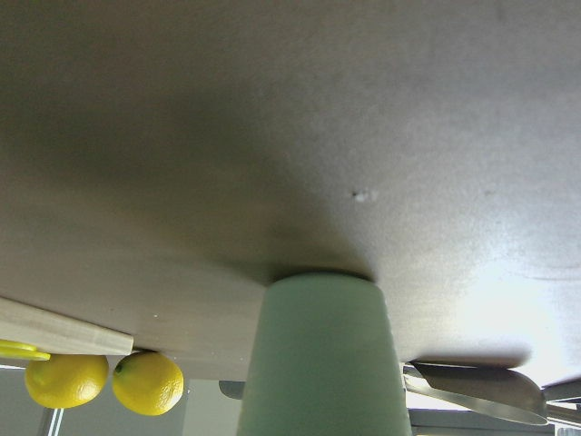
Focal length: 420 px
range to the surface at <300, 328> (millimeters) ... 164
line length the surface at <362, 289> to the surface at <539, 153> (millimeters) ... 99
measured distance the surface at <96, 167> to the surface at <41, 245> (millimeters) ... 81
the surface at <132, 27> depth value (millimeters) ... 70
the surface at <362, 289> camera distance (millimeters) ... 180
the surface at <539, 153> vs the surface at <97, 187> closest ... surface at <539, 153>
